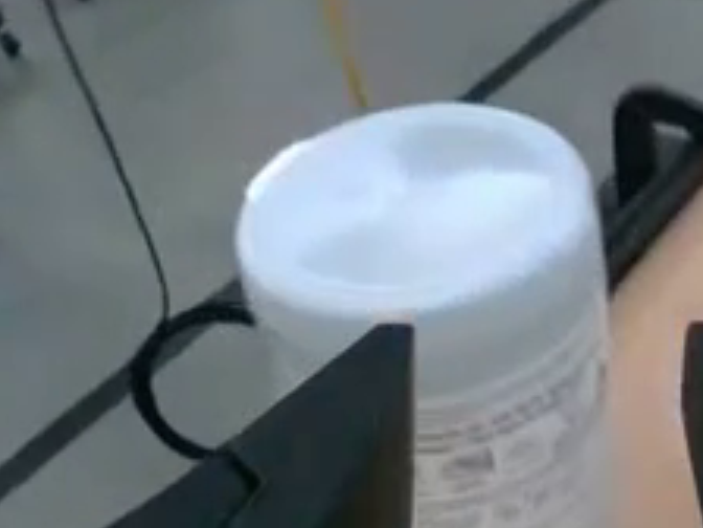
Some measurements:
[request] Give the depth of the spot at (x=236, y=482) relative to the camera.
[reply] It's about 7 centimeters away.
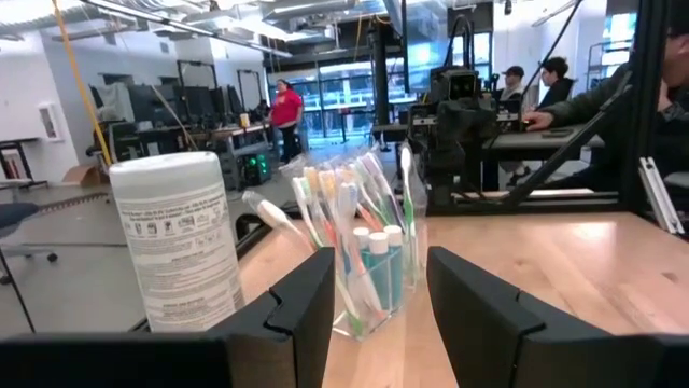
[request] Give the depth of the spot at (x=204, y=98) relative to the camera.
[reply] It's about 493 centimeters away.
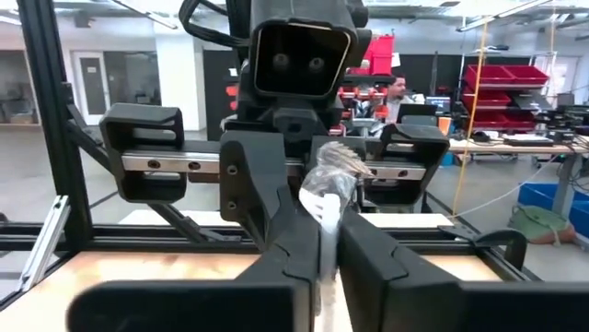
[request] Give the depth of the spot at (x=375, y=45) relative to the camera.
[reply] It's about 194 centimeters away.
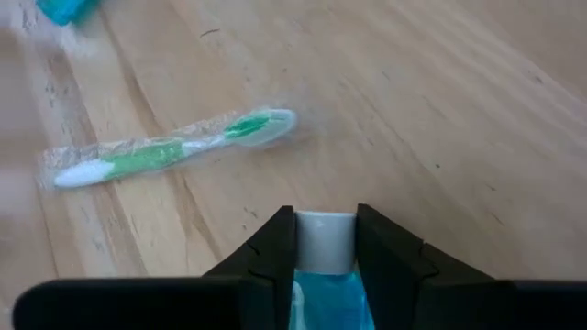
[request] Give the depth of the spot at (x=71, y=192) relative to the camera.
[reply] It's about 19 centimeters away.
